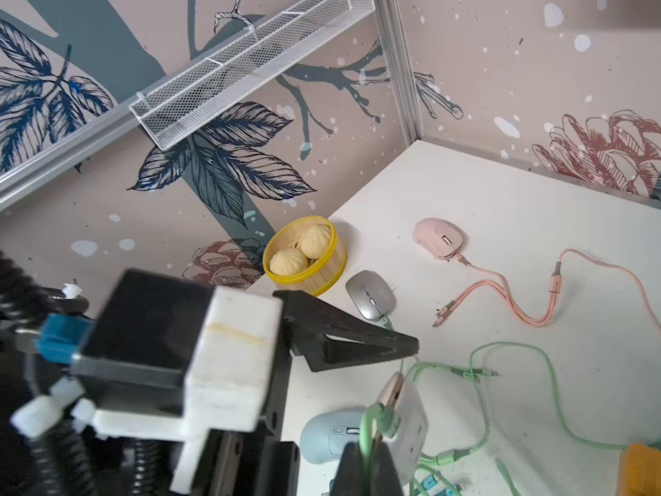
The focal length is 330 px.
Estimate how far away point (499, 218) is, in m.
0.617
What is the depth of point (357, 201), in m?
0.792
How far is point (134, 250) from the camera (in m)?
0.626
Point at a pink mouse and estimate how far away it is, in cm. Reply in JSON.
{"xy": [437, 234], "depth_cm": 59.4}
